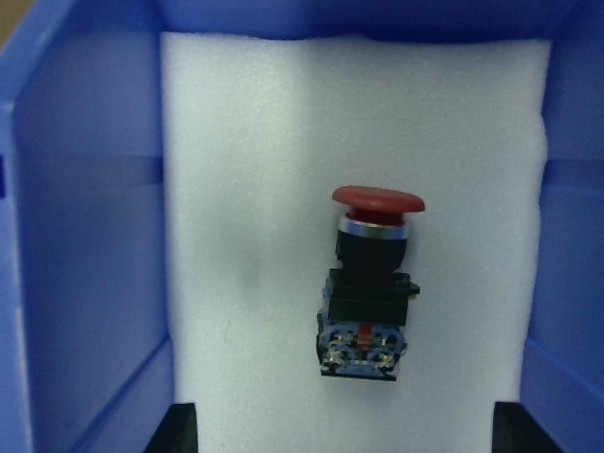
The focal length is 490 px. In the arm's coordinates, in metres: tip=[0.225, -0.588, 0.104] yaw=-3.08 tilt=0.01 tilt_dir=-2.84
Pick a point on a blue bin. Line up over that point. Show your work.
Blue bin: at (70, 205)
Where the gripper would land: (340, 363)
Offset right in the picture ≈ -0.081 m
Offset up in the picture ≈ 0.070 m
Picture right, in the arm's axes = (cos(yaw), sin(yaw)) = (cos(-3.08), sin(-3.08)) = (-0.998, -0.062)
Picture up, in the arm's axes = (-sin(yaw), cos(yaw)) = (0.062, -0.998)
Move = offset right × picture right + offset up × picture up = -0.081 × (-0.998, -0.062) + 0.070 × (0.062, -0.998) = (0.085, -0.065) m
Goal = tip + move = (0.225, -0.588) + (0.085, -0.065) = (0.310, -0.653) m
Distance to move = √(0.085² + (-0.065)²) = 0.107 m
Lined up already (within 0.02 m)? 0.107 ≥ 0.02, so no
